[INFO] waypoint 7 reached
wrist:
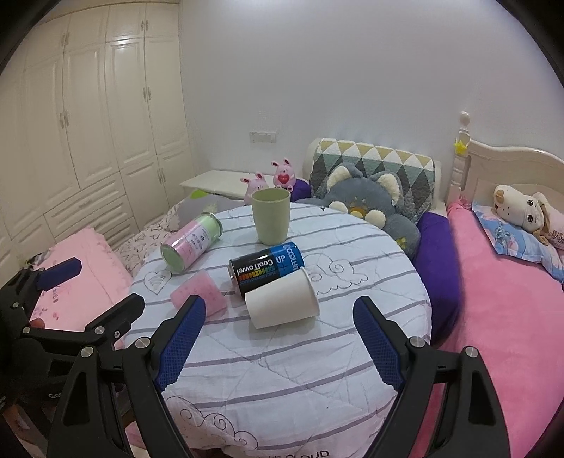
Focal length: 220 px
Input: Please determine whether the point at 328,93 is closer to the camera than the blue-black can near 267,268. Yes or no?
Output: No.
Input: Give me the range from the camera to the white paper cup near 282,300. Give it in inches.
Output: About 10.6 inches.
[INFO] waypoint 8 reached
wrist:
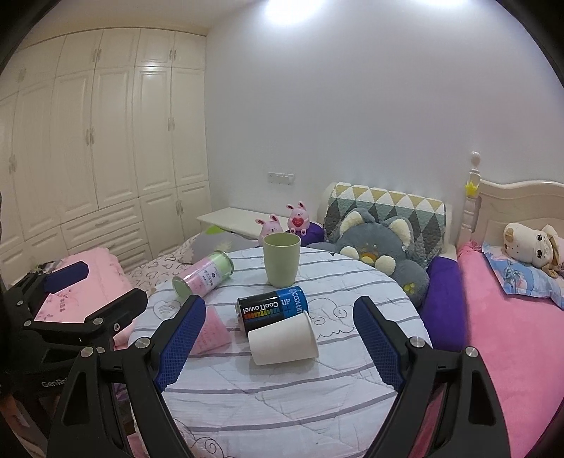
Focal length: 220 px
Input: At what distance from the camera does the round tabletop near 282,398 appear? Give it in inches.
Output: About 8.9 inches.
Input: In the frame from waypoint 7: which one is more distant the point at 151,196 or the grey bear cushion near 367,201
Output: The point at 151,196.
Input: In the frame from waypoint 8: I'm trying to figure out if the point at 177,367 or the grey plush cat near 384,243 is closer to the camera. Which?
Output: The point at 177,367.
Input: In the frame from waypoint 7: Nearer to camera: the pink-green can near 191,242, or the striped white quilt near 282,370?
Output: The striped white quilt.
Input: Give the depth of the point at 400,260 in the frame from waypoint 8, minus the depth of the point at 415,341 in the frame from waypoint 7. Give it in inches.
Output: 31.0 inches.
